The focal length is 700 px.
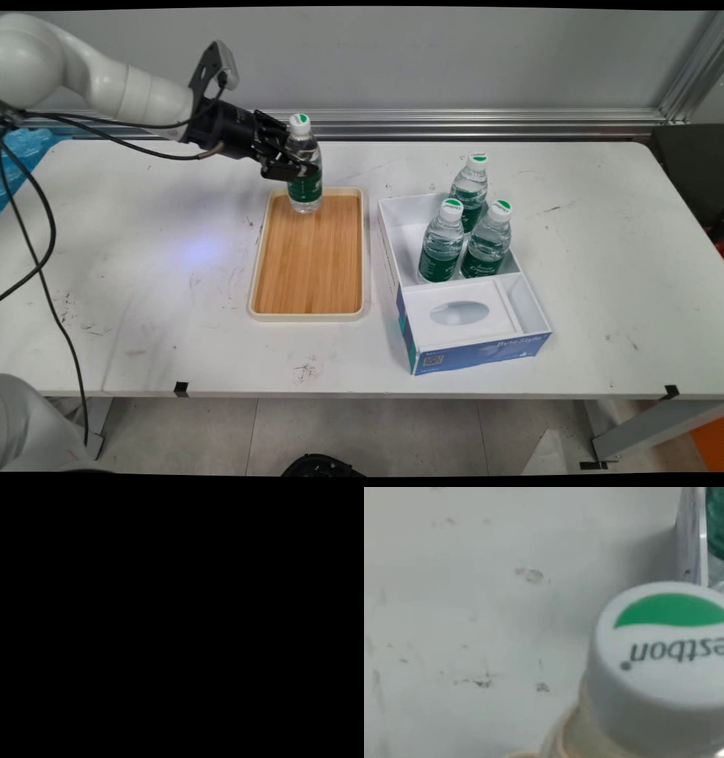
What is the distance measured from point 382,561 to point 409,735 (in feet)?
0.495

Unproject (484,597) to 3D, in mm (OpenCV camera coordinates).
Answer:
(-40, -17, 472)

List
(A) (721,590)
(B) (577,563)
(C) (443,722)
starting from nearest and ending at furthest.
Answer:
(C) (443,722)
(A) (721,590)
(B) (577,563)

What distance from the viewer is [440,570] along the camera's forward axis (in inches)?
19.29

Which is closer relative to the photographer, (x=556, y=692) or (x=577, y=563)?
(x=556, y=692)

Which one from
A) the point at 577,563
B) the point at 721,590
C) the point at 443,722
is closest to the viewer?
the point at 443,722

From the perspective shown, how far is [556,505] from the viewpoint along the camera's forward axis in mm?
536

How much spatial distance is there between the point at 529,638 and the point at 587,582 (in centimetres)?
6.3

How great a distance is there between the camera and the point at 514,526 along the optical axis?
0.520 meters

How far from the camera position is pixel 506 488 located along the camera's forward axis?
550 millimetres

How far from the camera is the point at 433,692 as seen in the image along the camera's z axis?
0.418 m

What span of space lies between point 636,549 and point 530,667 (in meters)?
0.130

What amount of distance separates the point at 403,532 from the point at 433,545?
0.091 feet

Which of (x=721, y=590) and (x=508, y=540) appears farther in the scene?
(x=508, y=540)

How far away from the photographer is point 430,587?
1.570ft

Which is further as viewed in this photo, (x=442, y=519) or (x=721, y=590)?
(x=442, y=519)

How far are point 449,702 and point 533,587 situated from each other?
0.355 feet

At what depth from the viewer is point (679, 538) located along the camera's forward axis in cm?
49.3

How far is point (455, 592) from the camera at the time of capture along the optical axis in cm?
47.5

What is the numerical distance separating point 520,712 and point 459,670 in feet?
0.162

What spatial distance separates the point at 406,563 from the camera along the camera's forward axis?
1.624ft

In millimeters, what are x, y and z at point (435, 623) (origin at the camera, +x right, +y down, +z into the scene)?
(-71, 1, 456)

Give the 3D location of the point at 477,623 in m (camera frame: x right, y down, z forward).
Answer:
(-0.043, 0.001, 0.455)
